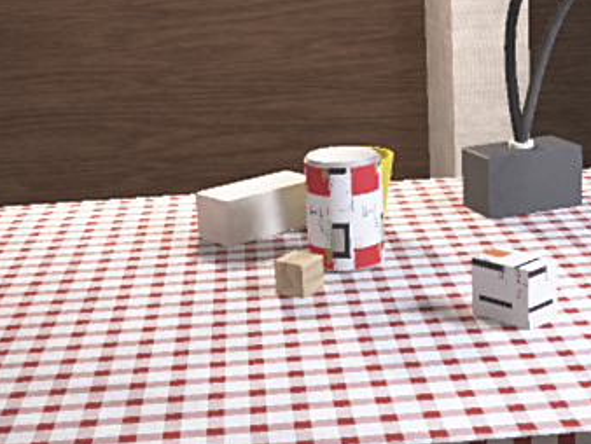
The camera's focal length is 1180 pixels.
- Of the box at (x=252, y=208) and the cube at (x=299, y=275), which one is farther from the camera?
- the box
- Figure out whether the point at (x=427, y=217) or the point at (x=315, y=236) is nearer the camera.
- the point at (x=315, y=236)
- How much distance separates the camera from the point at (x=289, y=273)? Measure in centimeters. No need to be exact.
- around 108 centimeters
